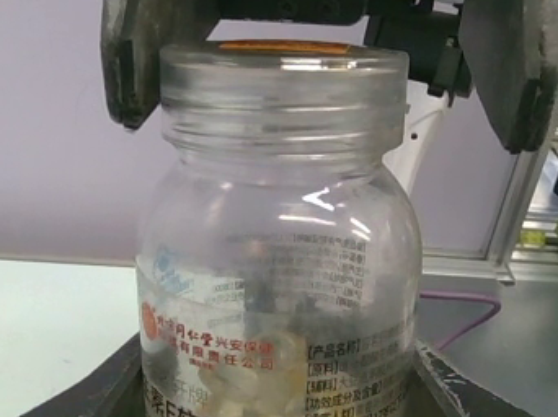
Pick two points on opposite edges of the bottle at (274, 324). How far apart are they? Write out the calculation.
Actual size ~ 5.0 cm
Endpoints: (141, 324), (413, 324)
Size in pixels = 413 - 141 = 272 px
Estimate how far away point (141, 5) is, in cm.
10.2
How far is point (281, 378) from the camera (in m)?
0.106
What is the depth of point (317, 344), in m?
0.106
